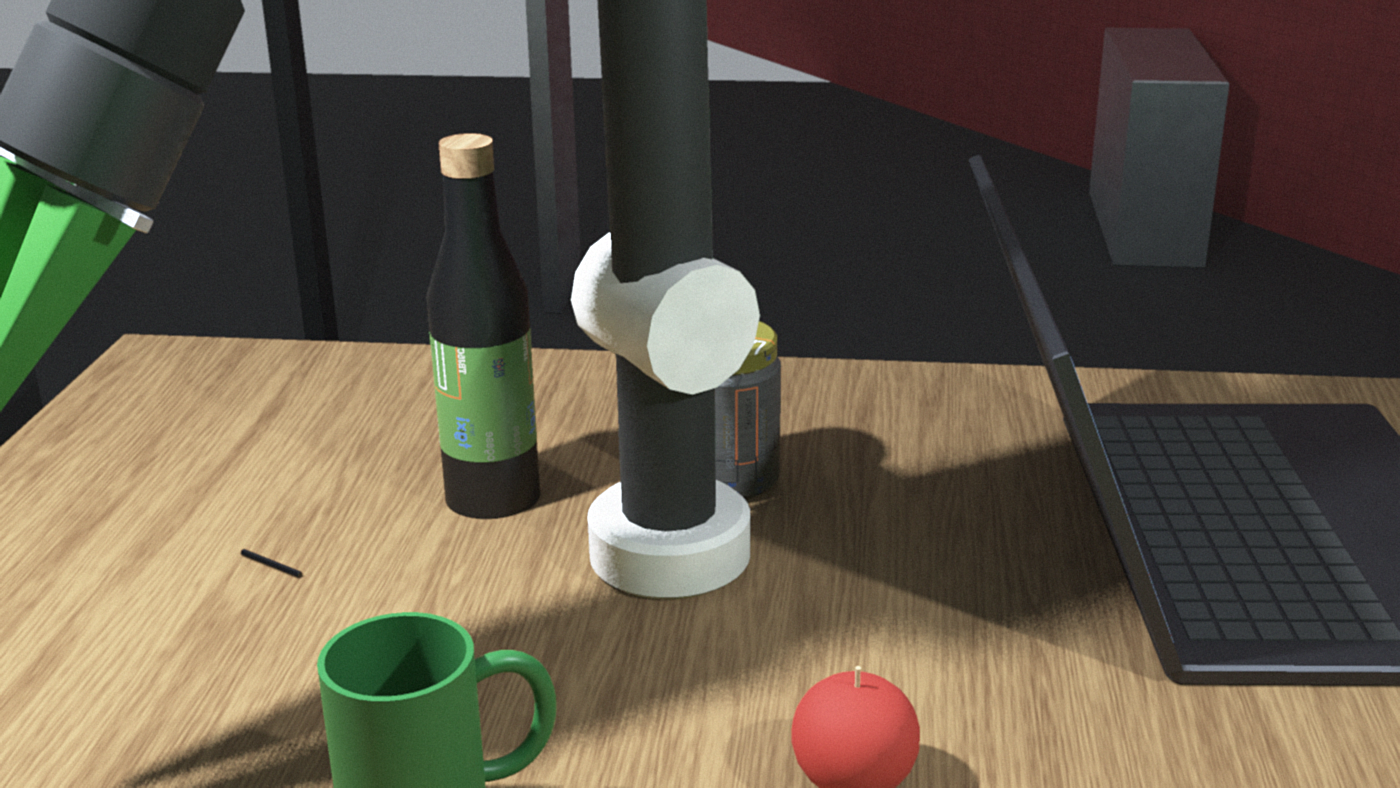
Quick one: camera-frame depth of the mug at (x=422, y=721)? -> 66.7 centimeters
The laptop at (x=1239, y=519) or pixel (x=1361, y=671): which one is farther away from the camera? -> The laptop at (x=1239, y=519)
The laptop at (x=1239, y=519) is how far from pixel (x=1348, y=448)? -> 13.4 centimeters
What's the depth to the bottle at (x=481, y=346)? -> 93.8 centimeters
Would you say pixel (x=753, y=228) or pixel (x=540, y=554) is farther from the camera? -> Pixel (x=753, y=228)
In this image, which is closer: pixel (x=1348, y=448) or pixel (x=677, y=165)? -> Pixel (x=677, y=165)
